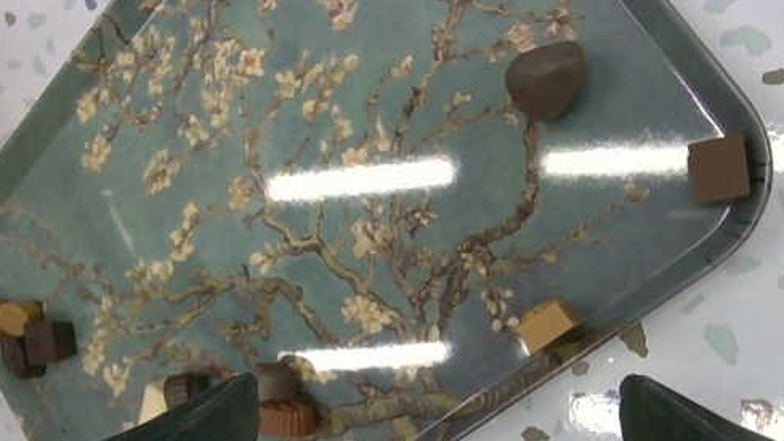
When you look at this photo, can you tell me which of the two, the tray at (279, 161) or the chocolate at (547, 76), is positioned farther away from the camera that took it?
The tray
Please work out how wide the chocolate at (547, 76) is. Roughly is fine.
Approximately 0.03 m
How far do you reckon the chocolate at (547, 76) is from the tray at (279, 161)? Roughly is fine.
Approximately 0.15 m
